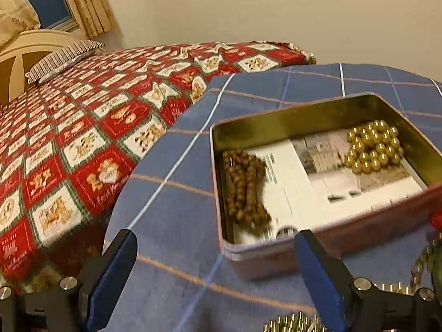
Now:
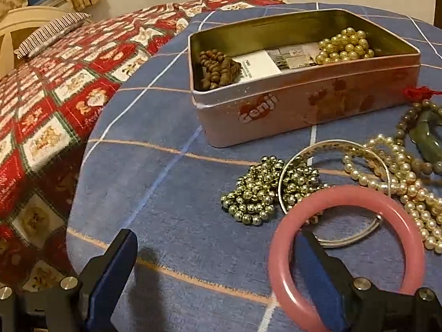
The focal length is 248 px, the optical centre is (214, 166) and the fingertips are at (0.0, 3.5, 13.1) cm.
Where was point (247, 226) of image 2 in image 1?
out of view
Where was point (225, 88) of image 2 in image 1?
[256, 245]
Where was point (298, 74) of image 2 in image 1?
[333, 228]
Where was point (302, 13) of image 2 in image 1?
[331, 101]
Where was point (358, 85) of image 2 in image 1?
[387, 219]
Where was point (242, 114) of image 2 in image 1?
[270, 260]
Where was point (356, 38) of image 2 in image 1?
[388, 136]
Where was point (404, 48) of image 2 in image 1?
[437, 161]
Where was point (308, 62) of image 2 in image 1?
[336, 162]
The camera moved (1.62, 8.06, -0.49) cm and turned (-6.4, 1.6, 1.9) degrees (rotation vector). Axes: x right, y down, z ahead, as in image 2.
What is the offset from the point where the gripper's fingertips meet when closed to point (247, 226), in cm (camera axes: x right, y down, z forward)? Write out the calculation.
In image 1: out of view, so can't triangulate
Depth by eye ≈ 13.2 cm
Right of the camera = (x − centre x) × depth ÷ focal length = (247 − 214) × 13.2 ÷ 248 = 1.8 cm
Down from the camera = (y − centre y) × depth ÷ focal length = (226 − 166) × 13.2 ÷ 248 = 3.2 cm
Offset = (right, down, depth) − fingertips = (1.8, 3.2, 13.2) − (0.0, 3.5, 13.1) = (1.8, -0.3, 0.1) cm
Between the fingers? yes
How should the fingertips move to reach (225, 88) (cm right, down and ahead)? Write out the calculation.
In image 1: (256, 245)
Lens distortion: small
Without the rotation = (256, 245) rotated by (6.4, -1.6, -1.9) degrees = (250, 214)
Shift in y = 214 − 88 = 126 px
Pixels from centre = 214 − 166 = 48 px
Depth = (focal length × move down − pixels from centre × move ahead) ÷ shift = (248 × 8.06 − 48 × (-0.49)) ÷ 126 = (1998.88 − (-23.52)) ÷ 126 = 2022.4 ÷ 126 = 16.1 cm
Right of the camera ≈ 0.8 cm
Down from the camera ≈ -5.2 cm
Offset = (right, down, depth) − fingertips = (0.8, -5.2, 16.1) − (0.0, 3.5, 13.1) = (0.8, -8.7, 3.0) cm
Between the fingers? no
